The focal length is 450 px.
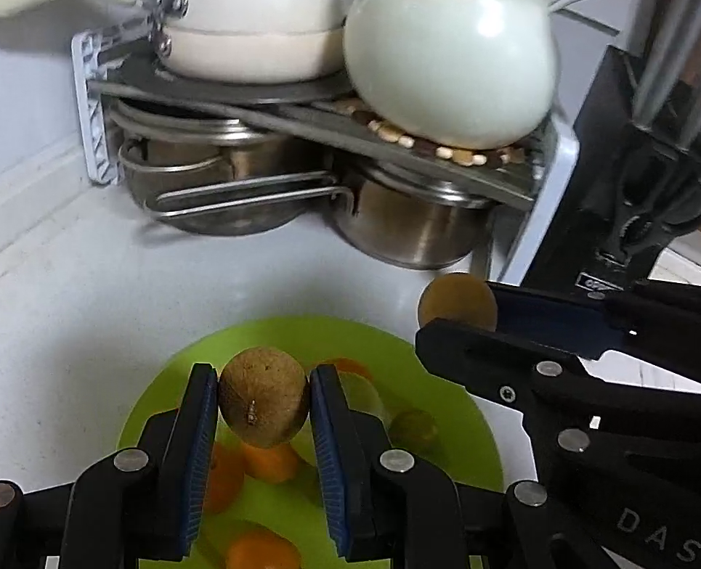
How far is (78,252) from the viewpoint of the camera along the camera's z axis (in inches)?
13.09

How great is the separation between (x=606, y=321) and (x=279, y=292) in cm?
26.0

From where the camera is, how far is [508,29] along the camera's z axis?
0.719 ft

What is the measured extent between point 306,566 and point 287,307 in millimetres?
192

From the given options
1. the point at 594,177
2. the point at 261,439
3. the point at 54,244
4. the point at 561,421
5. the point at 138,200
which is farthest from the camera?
the point at 138,200

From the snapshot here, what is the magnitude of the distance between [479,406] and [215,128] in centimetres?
27.4

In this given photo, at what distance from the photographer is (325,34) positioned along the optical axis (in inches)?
11.97

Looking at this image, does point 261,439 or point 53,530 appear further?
point 261,439

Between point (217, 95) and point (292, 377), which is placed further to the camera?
point (217, 95)

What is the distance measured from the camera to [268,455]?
0.214m

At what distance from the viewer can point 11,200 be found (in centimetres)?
30.6

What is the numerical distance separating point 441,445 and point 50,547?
0.777ft

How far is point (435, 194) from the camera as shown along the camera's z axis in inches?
13.05

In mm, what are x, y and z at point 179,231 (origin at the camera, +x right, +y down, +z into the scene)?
(-152, -47, 378)

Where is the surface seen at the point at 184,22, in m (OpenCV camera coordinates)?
(-0.118, -0.200, 0.279)

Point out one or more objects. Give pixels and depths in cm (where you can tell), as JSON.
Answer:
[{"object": "small round brown fruit", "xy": [264, 406], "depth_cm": 10.9}, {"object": "white ceramic pot", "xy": [450, 54], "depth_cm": 23.1}, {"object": "black knife block", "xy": [584, 164]}, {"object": "corner rack", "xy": [311, 111], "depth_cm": 30.2}]

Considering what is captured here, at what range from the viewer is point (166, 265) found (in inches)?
13.55

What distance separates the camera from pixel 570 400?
0.089 m
